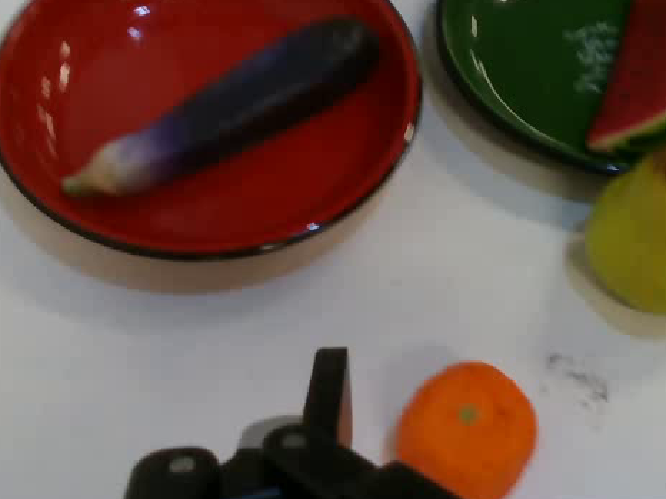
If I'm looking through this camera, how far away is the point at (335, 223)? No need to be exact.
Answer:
45cm
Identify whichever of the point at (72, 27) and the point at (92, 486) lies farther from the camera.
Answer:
The point at (72, 27)
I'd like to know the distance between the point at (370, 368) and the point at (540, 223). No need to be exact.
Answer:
13cm
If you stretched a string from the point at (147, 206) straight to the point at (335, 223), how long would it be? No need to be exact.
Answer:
11cm
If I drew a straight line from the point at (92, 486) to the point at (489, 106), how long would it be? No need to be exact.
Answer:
29cm
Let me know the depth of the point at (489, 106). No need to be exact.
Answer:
49cm
